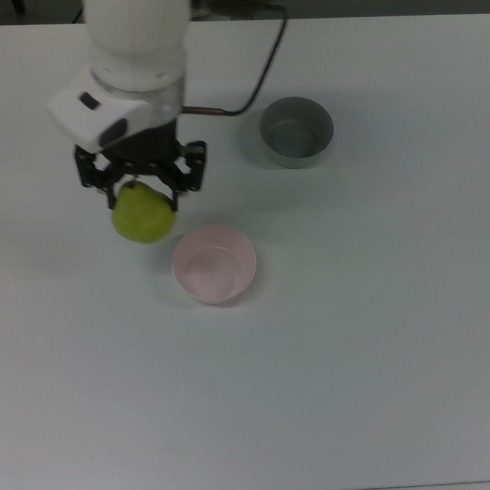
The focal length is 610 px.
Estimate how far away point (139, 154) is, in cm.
60.7
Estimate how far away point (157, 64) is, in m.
0.513
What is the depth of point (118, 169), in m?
0.657
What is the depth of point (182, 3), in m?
0.482
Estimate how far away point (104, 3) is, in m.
0.460
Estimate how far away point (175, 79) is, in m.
0.542
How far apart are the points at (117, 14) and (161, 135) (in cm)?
14.9
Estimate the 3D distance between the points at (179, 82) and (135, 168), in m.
0.143
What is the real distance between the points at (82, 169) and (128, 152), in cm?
8.5
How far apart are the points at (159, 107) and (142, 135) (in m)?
0.043
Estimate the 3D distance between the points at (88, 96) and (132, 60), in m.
0.061
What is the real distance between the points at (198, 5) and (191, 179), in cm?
19.2
